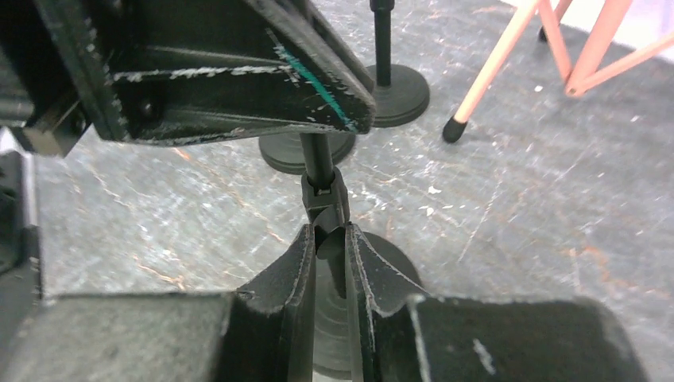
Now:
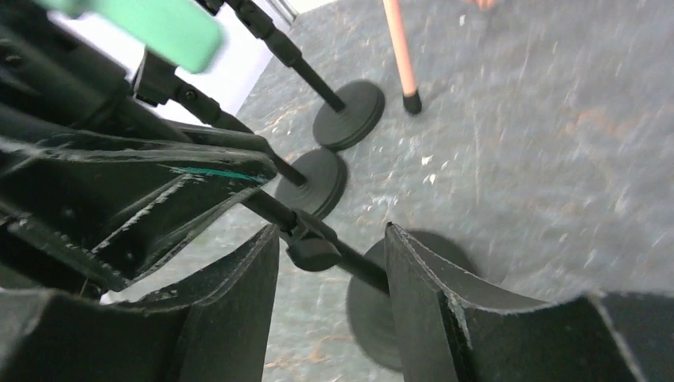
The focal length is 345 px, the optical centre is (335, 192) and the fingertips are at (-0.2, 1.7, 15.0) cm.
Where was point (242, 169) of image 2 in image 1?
[345, 104]
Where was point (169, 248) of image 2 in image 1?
[200, 132]
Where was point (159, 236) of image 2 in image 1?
[192, 107]
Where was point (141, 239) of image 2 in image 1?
[168, 96]
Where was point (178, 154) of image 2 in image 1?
[302, 38]
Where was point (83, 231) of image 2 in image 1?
[117, 40]
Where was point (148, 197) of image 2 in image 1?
[222, 58]
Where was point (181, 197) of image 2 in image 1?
[255, 83]
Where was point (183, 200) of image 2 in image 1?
[255, 87]
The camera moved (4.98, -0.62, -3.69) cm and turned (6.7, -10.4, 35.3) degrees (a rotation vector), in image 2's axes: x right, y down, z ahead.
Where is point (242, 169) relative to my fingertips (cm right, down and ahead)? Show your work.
In image 1: (345, 104)
Lens distortion: small
With the camera's turn undone = (345, 104) rotated by (-6.7, 10.4, -35.3) degrees = (363, 135)
Parallax in x = 363 − 242 = 121 px
Pixels from centre = 363 − 335 = 28 px
Depth = (focal length × move right − pixels from centre × move ahead) ÷ parallax = (345 × 4.98 − 28 × (-3.69)) ÷ 121 = (1718.1 − (-103.32)) ÷ 121 = 1821.42 ÷ 121 = 15.1 cm
Right of the camera = (x − centre x) × depth ÷ focal length = (242 − 335) × 15.1 ÷ 345 = -4.1 cm
Down from the camera = (y − centre y) × depth ÷ focal length = (169 − 192) × 15.1 ÷ 345 = -1.0 cm
Offset = (right, down, depth) − fingertips = (-4.1, -1.0, 15.1) − (-0.2, 1.7, 15.0) = (-3.9, -2.7, 0.1) cm
Between the fingers? no
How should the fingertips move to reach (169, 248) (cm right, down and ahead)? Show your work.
In image 1: (200, 132)
Lens distortion: small
With the camera's turn undone = (200, 132) rotated by (-6.7, 10.4, -35.3) degrees = (267, 238)
Parallax in x = 267 − 169 = 98 px
Pixels from centre = 267 − 335 = -68 px
Depth = (focal length × move right − pixels from centre × move ahead) ÷ parallax = (345 × 4.98 − (-68) × (-3.69)) ÷ 98 = (1718.1 − 250.92) ÷ 98 = 1467.18 ÷ 98 = 15.0 cm
Right of the camera = (x − centre x) × depth ÷ focal length = (169 − 335) × 15.0 ÷ 345 = -7.2 cm
Down from the camera = (y − centre y) × depth ÷ focal length = (248 − 192) × 15.0 ÷ 345 = 2.4 cm
Offset = (right, down, depth) − fingertips = (-7.2, 2.4, 15.0) − (-0.2, 1.7, 15.0) = (-7.0, 0.7, 0.0) cm
Between the fingers? no
